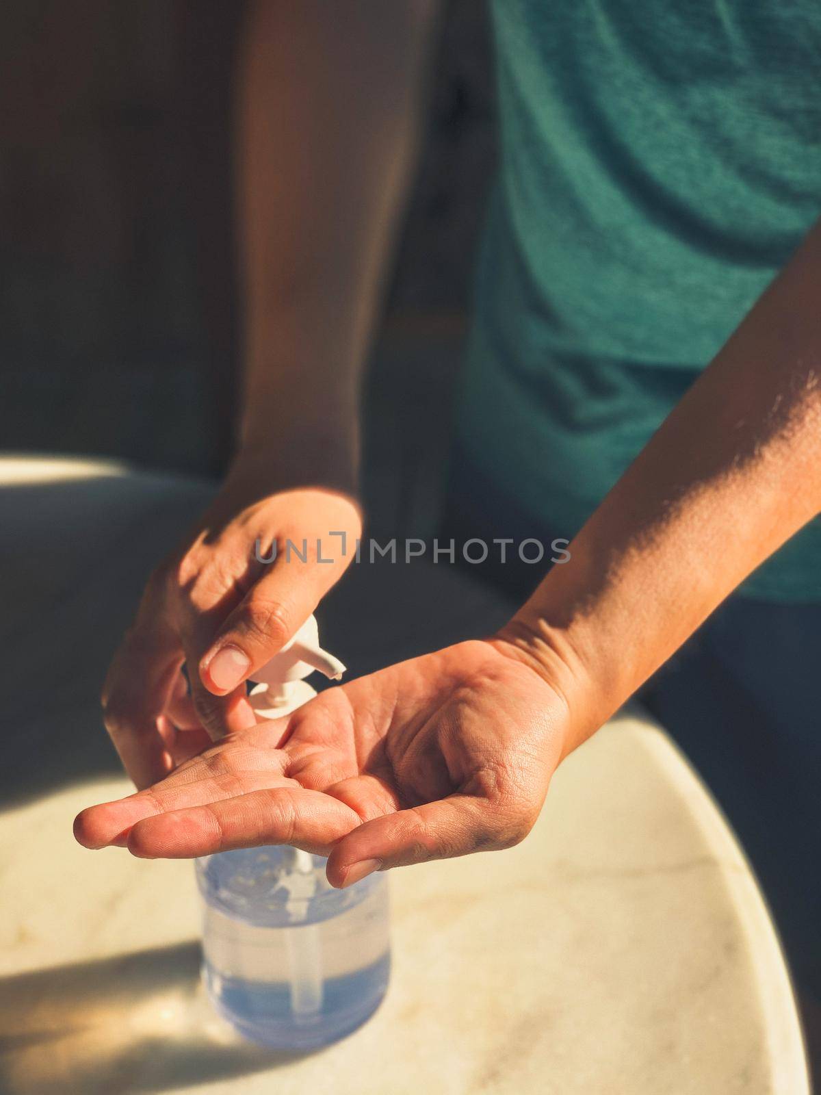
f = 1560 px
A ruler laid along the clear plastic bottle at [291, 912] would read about one hundred fifty-eight millimetres.
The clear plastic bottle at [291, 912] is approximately sixty-seven millimetres in width.
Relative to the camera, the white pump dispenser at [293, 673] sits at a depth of five hundred seventy-one millimetres.
